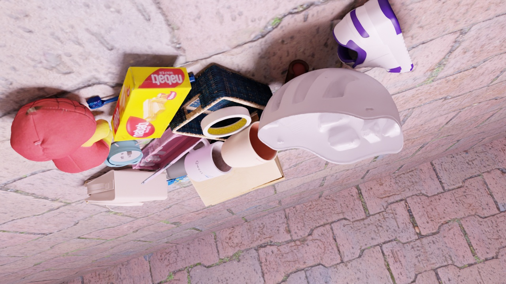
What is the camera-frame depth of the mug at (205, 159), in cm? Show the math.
Opposite edges: (185, 170), (222, 158)
Real size across the view: about 9.8 cm
Size in pixels = sqrt((222 - 185)^2 + (170 - 158)^2) = 39 px
Focal length: about 360 px
Distance from the camera = focal length * real size / size in pixels = 360 * 9.8 / 39 = 90.5 cm
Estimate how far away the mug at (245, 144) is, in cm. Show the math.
Opposite edges: (221, 149), (276, 152)
Real size across the view: about 11.8 cm
Size in pixels = sqrt((276 - 221)^2 + (152 - 149)^2) = 55 px
Distance from the camera = focal length * real size / size in pixels = 360 * 11.8 / 55 = 77.2 cm
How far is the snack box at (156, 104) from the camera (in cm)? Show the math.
Opposite edges: (119, 94), (188, 94)
Real size across the view: about 12.0 cm
Size in pixels = 188 - 119 = 69 px
Distance from the camera = focal length * real size / size in pixels = 360 * 12.0 / 69 = 62.6 cm
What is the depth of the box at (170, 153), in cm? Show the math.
Opposite edges: (143, 184), (201, 137)
Real size across the view: about 18.0 cm
Size in pixels = sqrt((201 - 143)^2 + (184 - 137)^2) = 75 px
Distance from the camera = focal length * real size / size in pixels = 360 * 18.0 / 75 = 86.4 cm
